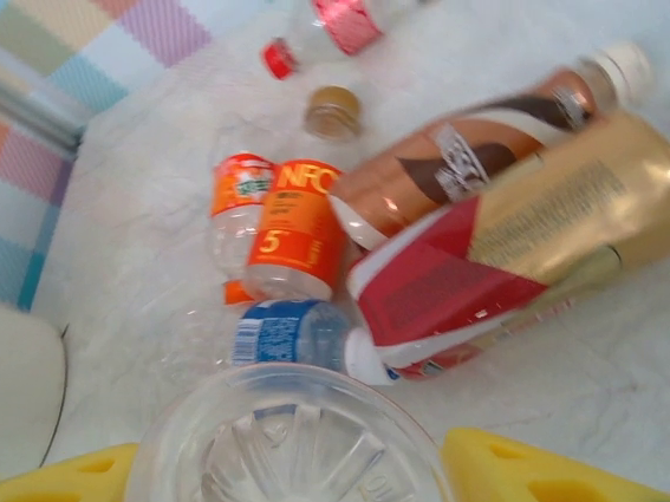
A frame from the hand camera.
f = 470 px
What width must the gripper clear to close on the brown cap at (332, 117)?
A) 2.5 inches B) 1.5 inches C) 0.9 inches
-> B
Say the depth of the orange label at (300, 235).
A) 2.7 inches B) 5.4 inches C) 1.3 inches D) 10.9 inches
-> D
